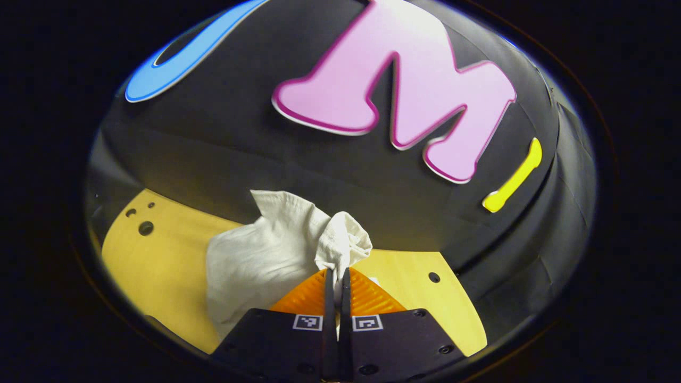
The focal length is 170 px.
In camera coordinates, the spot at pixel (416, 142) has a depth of 19.5 cm.
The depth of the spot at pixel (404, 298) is 33.9 cm.
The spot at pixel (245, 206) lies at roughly 26.1 cm from the camera.
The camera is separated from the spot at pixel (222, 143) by 16.9 cm.
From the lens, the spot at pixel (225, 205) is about 25.9 cm away.
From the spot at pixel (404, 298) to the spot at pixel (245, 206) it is 43.6 cm.
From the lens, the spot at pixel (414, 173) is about 22.9 cm away.
